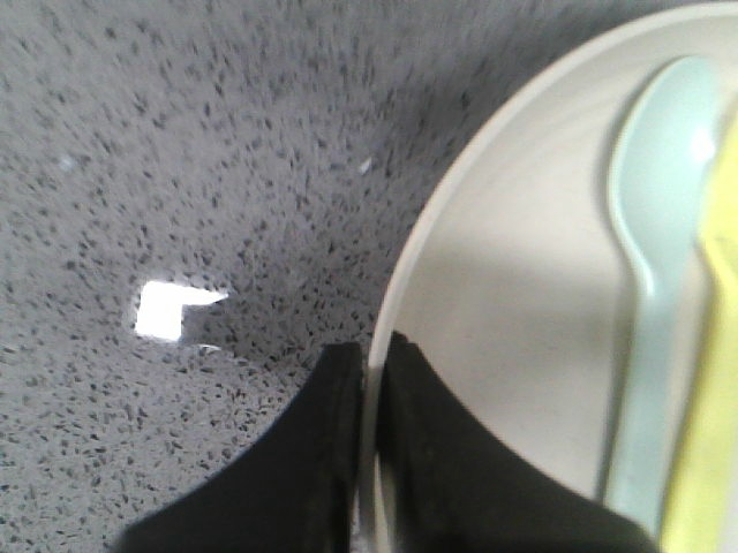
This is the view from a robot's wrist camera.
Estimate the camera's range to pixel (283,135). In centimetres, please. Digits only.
16.5
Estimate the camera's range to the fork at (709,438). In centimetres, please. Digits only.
17.5
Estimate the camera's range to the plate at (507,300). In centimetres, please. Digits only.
16.2
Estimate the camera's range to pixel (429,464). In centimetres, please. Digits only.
7.3
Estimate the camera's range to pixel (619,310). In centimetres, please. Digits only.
17.2
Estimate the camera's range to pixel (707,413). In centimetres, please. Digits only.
17.4
